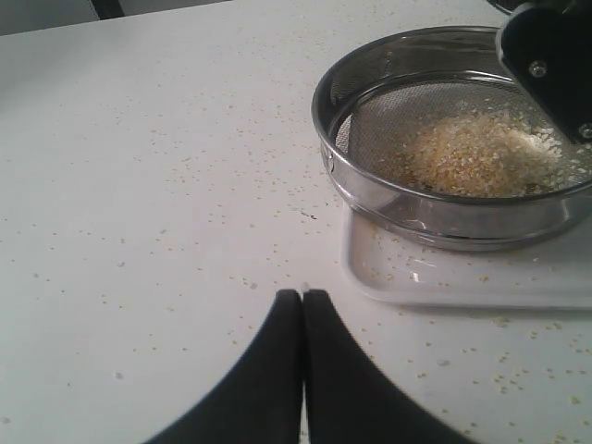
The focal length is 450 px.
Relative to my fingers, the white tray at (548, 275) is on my right.
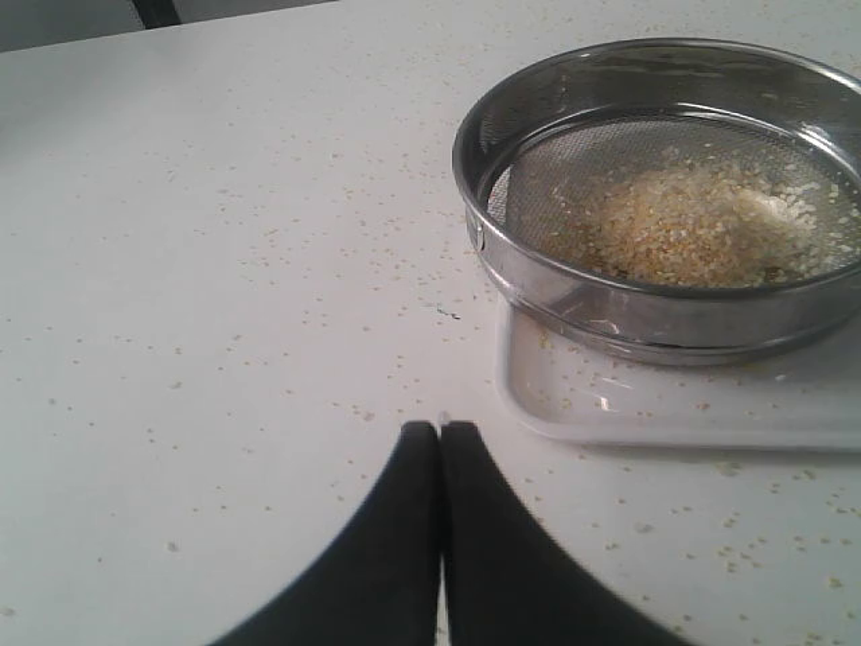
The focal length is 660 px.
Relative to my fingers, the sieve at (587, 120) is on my right.
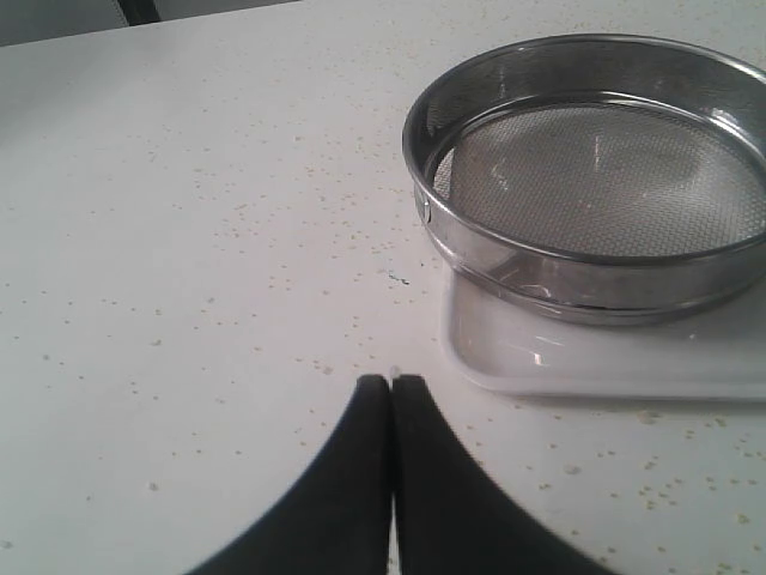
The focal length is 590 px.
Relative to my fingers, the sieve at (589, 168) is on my right.
